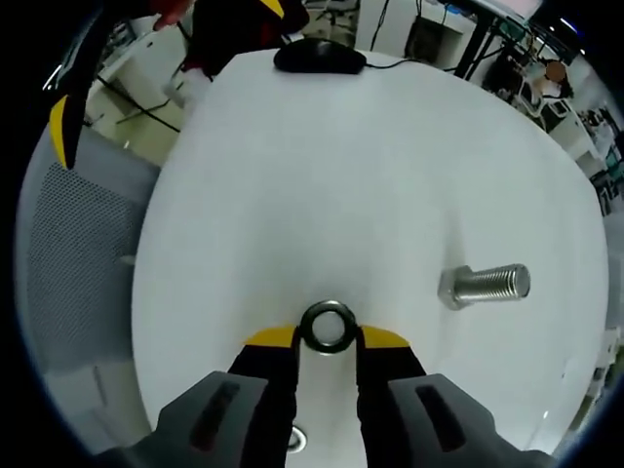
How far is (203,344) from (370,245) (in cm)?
13.9

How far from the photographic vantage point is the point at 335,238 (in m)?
0.135

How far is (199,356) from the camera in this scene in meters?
0.115

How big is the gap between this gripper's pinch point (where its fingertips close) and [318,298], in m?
0.024

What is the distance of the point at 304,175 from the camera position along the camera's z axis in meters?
0.147

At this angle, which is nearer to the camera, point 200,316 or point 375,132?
point 200,316

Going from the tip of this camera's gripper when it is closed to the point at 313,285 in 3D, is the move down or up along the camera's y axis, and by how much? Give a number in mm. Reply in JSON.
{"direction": "up", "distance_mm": 32}

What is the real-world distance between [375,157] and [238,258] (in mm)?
128

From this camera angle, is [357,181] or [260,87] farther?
[260,87]

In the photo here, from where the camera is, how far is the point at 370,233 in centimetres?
13.6

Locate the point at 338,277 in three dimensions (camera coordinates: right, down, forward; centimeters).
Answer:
(1.2, 2.5, 12.9)

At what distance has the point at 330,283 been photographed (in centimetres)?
12.8

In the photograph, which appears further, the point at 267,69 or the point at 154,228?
the point at 267,69

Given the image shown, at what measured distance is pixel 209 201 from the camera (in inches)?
5.69

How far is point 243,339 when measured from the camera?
4.71 inches

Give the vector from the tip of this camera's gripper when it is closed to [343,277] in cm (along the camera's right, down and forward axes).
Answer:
(1.2, -3.7, 0.4)

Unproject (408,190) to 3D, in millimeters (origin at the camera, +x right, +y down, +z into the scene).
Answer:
(67, -36, 144)

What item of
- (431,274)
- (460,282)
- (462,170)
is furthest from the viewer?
(462,170)

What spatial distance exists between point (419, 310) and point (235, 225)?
0.141 metres

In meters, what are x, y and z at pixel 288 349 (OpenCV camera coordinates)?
(-0.013, 0.047, 0.078)

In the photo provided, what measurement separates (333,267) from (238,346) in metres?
0.085

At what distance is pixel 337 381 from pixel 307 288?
0.221 feet

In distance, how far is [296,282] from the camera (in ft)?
0.423

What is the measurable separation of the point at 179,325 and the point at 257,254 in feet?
0.281

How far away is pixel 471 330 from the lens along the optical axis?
116 millimetres

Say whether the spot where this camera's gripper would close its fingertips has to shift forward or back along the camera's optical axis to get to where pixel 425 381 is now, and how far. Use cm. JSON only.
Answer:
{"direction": "back", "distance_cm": 7.3}

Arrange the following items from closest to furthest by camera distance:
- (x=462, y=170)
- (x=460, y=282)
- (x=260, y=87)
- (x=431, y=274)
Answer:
1. (x=460, y=282)
2. (x=431, y=274)
3. (x=462, y=170)
4. (x=260, y=87)
